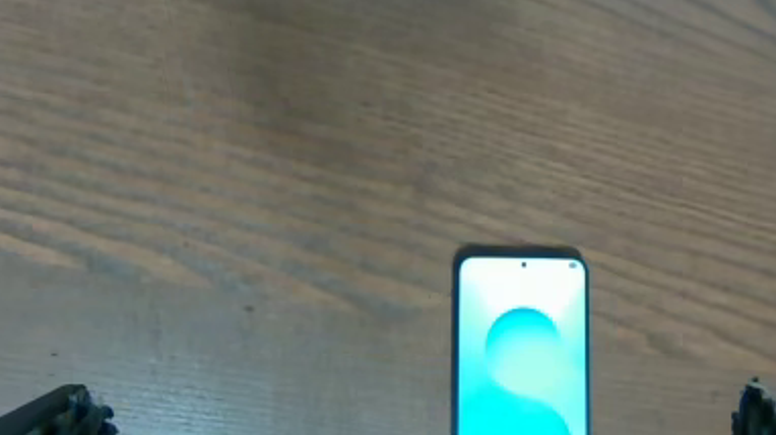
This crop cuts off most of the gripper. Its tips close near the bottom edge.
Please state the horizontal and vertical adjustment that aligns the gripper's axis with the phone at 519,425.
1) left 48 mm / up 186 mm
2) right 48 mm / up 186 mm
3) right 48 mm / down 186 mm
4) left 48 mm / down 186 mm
3
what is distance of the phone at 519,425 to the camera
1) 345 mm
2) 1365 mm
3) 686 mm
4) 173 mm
1
